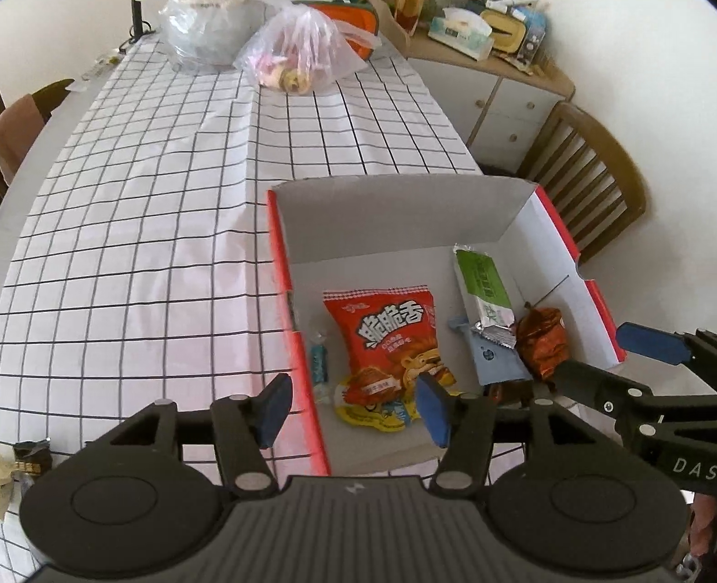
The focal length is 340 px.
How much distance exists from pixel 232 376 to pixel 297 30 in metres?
0.51

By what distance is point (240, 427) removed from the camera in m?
0.08

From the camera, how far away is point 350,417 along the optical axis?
0.27 m

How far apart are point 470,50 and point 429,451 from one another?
907 millimetres

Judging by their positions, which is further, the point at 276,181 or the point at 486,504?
the point at 276,181

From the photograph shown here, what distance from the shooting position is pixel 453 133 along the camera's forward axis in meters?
0.52

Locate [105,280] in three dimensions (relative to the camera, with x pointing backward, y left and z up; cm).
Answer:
(-29.0, 26.8, 1.3)

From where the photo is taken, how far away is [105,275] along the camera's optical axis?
0.962 ft

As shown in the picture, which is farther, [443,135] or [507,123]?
[507,123]

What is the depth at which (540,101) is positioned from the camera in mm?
804

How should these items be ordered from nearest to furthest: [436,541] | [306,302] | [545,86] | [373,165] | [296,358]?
[436,541] → [296,358] → [306,302] → [373,165] → [545,86]

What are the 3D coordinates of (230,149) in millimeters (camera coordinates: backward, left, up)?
(-407, 171, 191)

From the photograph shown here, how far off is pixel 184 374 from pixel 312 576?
0.902 ft

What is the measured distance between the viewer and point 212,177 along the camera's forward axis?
1.246ft

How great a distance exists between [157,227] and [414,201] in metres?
0.28

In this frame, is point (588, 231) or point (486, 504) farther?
point (588, 231)

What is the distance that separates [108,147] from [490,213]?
0.54 m

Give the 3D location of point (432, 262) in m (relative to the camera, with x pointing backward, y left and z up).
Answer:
(-0.371, -0.081, 0.032)

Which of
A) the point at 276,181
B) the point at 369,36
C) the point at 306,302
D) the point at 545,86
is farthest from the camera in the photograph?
the point at 545,86

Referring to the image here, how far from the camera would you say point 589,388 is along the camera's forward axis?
131 mm

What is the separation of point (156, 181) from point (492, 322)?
1.384ft

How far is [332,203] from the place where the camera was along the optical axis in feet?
0.91

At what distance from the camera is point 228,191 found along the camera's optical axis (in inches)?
14.58
